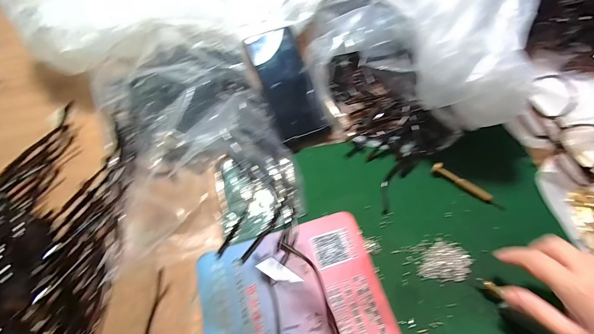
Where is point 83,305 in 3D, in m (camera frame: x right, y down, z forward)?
(-0.237, 0.154, 0.308)

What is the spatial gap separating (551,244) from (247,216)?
31.4 cm

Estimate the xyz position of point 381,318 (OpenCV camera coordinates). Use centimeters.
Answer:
(9.0, 16.2, 28.9)

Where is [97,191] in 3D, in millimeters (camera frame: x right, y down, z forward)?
(-256, 32, 356)

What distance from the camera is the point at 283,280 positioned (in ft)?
1.021

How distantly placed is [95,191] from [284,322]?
0.286 metres

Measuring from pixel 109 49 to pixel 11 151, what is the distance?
22.7 centimetres

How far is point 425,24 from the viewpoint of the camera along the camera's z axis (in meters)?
0.280

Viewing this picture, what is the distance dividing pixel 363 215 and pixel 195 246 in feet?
0.702

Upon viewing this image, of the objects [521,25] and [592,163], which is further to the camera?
[592,163]

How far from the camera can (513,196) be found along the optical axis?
1.150ft

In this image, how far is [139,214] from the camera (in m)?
0.362

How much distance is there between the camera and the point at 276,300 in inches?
11.91

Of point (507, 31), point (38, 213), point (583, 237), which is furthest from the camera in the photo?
point (38, 213)

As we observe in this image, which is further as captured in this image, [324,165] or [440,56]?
[324,165]

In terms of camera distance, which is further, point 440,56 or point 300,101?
point 300,101

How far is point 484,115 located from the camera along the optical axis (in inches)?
12.56

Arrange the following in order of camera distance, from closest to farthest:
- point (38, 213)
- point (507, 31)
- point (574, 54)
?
point (507, 31) < point (38, 213) < point (574, 54)

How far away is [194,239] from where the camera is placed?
346 millimetres

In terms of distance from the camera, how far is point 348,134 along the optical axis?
15.55 inches

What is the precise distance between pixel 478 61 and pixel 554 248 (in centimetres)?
18.8

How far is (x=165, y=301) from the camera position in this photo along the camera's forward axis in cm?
31.5

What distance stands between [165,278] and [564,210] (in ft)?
1.591
